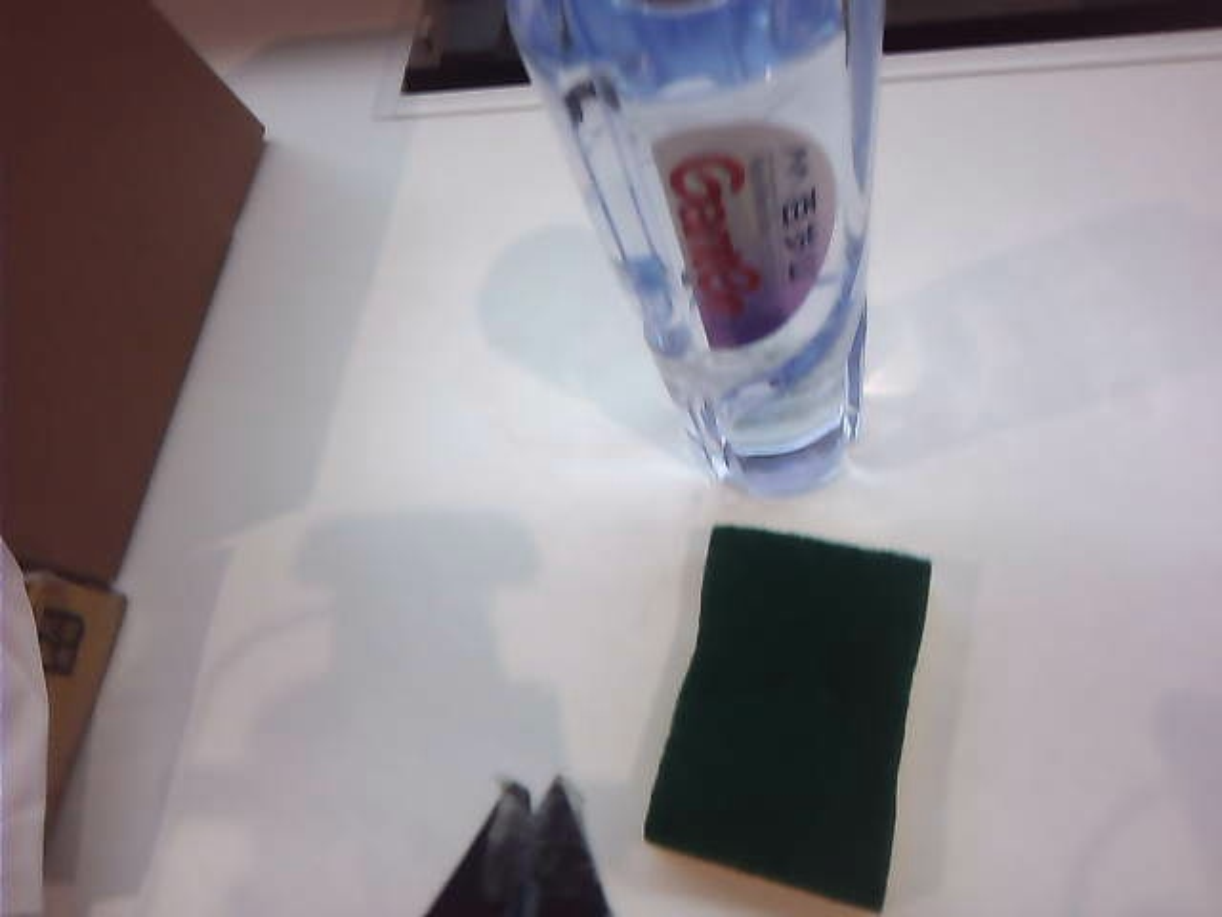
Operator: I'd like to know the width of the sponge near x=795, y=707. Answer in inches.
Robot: The sponge near x=795, y=707 is approximately 2.6 in in width.
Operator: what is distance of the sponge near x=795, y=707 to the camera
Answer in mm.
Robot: From the lens, the sponge near x=795, y=707 is about 260 mm away.
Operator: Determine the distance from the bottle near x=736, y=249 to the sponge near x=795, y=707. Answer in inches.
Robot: The distance separating the bottle near x=736, y=249 and the sponge near x=795, y=707 is roughly 6.0 in.
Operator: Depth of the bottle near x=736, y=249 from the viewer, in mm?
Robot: Measured from the camera, the bottle near x=736, y=249 is 162 mm away.
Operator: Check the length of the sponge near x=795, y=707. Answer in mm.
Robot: The estimate for the length of the sponge near x=795, y=707 is 99 mm.
